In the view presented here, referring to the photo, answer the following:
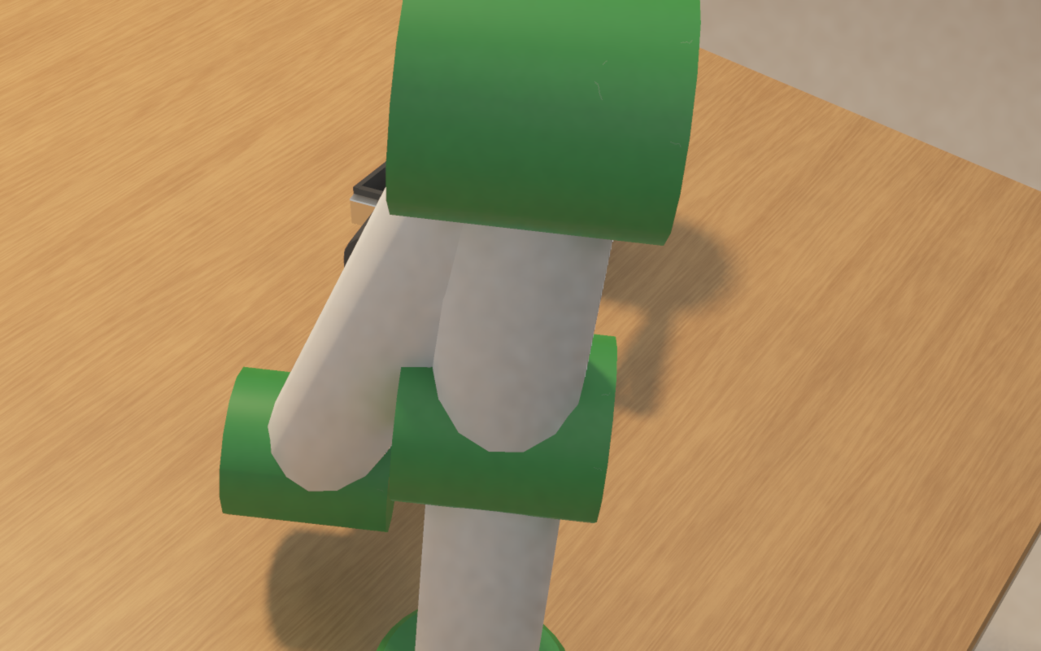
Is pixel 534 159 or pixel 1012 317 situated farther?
pixel 1012 317

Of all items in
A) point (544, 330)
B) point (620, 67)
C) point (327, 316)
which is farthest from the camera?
point (327, 316)

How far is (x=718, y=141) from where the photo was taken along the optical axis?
3.332 ft

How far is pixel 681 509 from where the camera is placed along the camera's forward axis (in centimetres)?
76.1

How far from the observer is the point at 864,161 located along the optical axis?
3.326 ft

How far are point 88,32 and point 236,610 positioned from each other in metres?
0.52

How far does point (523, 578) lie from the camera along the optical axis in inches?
21.86

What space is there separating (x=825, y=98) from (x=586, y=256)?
222.2cm

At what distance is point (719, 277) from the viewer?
0.91 metres

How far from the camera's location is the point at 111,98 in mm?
989

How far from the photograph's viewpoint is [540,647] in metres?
0.65

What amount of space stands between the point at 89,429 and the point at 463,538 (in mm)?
305

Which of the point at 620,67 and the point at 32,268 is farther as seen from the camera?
the point at 32,268

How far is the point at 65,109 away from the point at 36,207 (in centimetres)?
10.6

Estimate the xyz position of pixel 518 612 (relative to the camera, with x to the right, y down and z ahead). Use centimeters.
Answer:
(-0.1, 11.0, 56.9)

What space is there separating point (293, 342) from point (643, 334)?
0.659 feet

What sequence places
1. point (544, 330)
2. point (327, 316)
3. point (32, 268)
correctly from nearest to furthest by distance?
point (544, 330) < point (327, 316) < point (32, 268)

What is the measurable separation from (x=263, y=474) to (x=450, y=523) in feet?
0.43

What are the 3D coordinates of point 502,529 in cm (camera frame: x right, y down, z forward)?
(-0.7, 7.3, 53.1)

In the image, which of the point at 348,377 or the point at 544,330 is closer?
the point at 544,330

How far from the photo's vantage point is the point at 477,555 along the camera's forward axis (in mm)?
542

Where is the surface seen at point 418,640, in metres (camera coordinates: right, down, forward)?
(-0.042, 0.128, 0.605)

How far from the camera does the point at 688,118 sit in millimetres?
357
